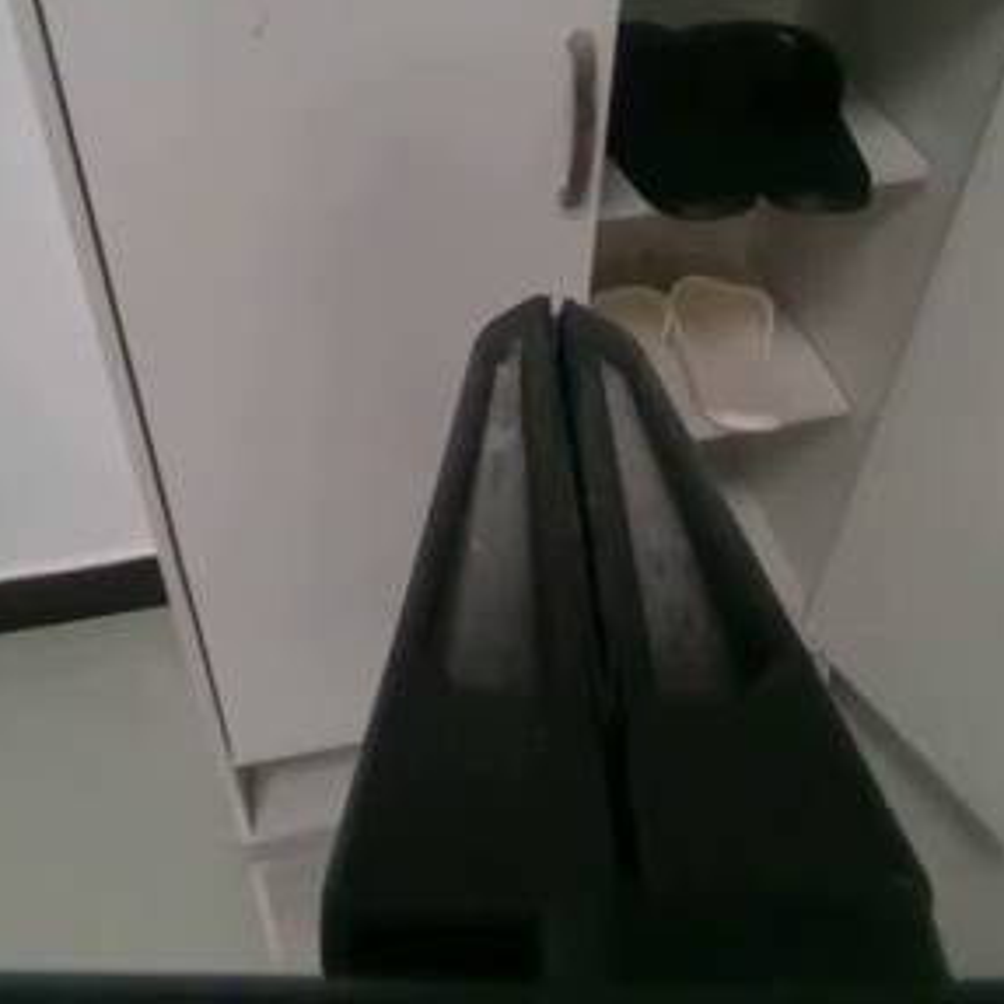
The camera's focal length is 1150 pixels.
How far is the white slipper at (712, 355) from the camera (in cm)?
100.5
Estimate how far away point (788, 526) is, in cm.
109.3
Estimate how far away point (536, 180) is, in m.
0.614
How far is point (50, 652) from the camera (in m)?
1.197
